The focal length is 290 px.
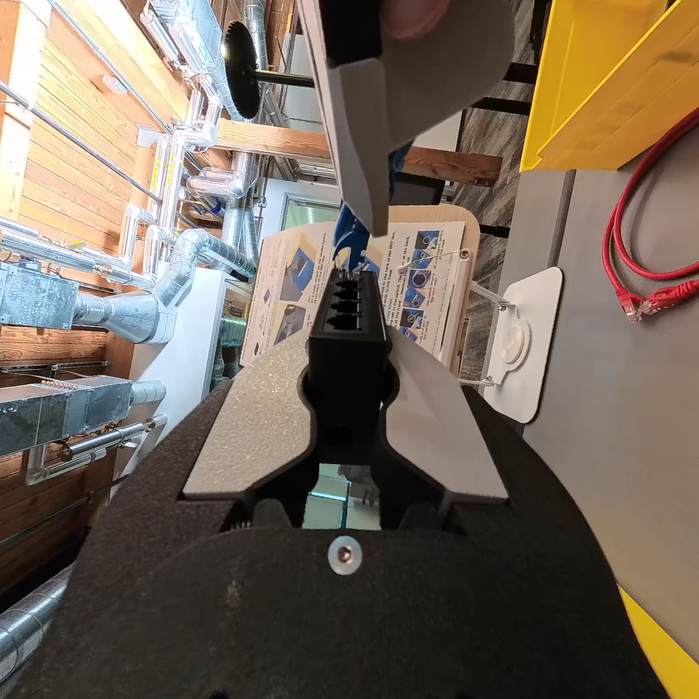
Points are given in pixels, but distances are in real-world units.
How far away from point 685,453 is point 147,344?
10.454 ft

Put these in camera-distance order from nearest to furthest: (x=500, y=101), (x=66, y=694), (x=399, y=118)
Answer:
(x=66, y=694) → (x=399, y=118) → (x=500, y=101)

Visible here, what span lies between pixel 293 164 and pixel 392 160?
16.669ft

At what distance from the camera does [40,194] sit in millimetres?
2134

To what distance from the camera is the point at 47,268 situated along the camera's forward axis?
2.080 metres

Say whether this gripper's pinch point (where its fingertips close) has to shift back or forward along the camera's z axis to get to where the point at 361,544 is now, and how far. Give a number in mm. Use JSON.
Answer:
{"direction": "back", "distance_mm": 93}

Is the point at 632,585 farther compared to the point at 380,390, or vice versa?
the point at 632,585

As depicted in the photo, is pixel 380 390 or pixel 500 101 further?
pixel 500 101

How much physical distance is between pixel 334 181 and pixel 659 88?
5.049 m

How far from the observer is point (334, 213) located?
425.6cm

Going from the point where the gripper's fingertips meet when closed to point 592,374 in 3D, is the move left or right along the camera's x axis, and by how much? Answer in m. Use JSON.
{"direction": "right", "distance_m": 0.265}

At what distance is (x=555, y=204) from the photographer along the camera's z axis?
17.75 inches

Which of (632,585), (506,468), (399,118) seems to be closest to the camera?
(506,468)

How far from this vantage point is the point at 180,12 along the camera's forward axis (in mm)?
2088

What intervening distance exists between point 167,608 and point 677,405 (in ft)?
1.118

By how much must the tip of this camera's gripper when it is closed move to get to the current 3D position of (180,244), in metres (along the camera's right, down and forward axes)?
(-1.511, -0.929, 2.473)

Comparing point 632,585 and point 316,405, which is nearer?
point 316,405

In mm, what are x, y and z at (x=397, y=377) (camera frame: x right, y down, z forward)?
(16, 9, 96)

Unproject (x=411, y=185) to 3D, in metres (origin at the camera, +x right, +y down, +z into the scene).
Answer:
(0.194, -0.512, 0.917)

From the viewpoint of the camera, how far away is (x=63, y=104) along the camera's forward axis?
7.128ft

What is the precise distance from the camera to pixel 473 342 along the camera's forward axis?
8.595ft

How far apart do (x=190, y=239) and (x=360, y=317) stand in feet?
10.092

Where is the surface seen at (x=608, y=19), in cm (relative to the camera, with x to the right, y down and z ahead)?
(29.7, -37.9, 33.6)

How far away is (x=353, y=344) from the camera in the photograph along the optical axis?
0.087m

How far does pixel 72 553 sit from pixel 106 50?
4.194 meters

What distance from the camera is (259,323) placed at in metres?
0.599

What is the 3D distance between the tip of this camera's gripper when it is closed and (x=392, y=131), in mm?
80
